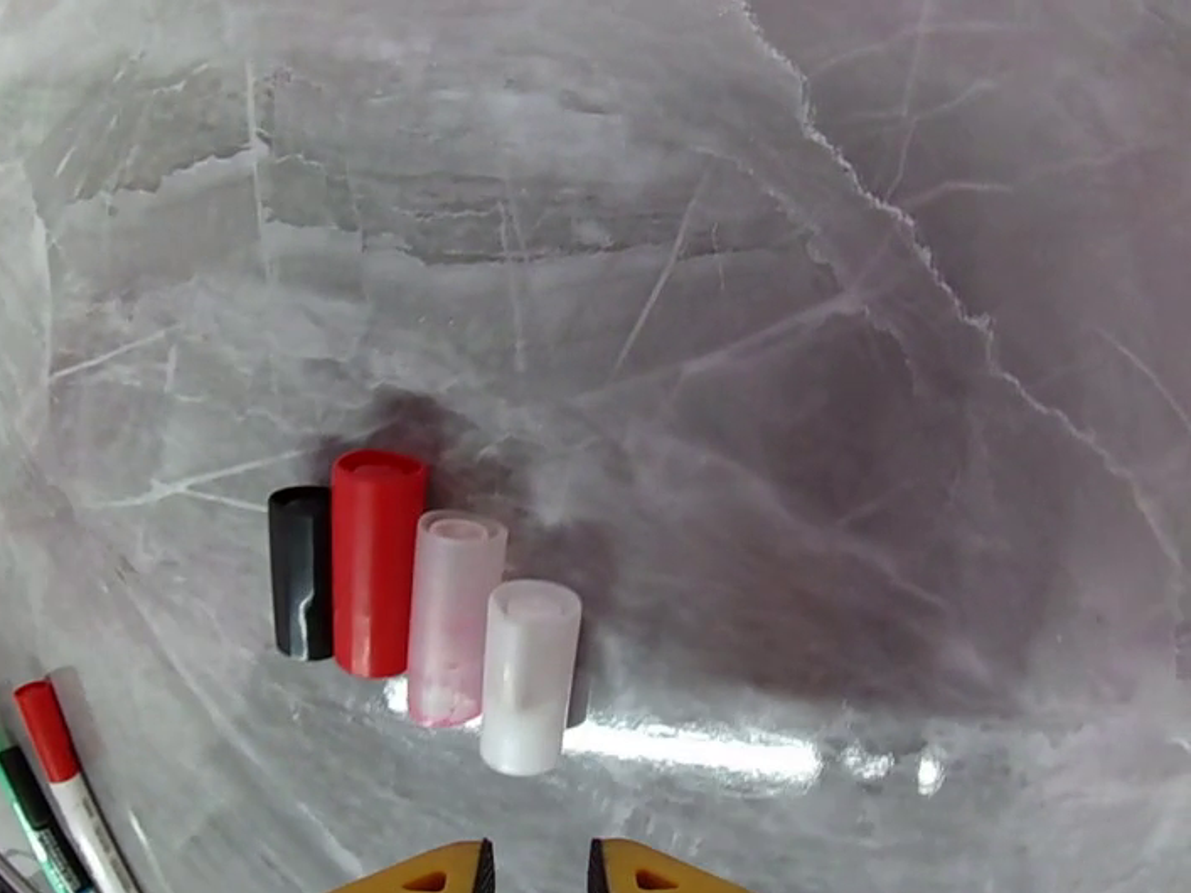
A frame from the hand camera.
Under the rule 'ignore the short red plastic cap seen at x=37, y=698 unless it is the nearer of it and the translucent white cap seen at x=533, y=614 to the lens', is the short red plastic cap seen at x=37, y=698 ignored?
yes
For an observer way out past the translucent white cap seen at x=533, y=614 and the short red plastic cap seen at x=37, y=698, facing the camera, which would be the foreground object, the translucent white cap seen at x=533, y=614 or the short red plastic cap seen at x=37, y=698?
the short red plastic cap
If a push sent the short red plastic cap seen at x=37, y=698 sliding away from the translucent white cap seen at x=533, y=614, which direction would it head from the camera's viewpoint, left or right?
left
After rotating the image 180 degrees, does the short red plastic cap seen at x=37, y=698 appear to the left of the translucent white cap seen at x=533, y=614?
no
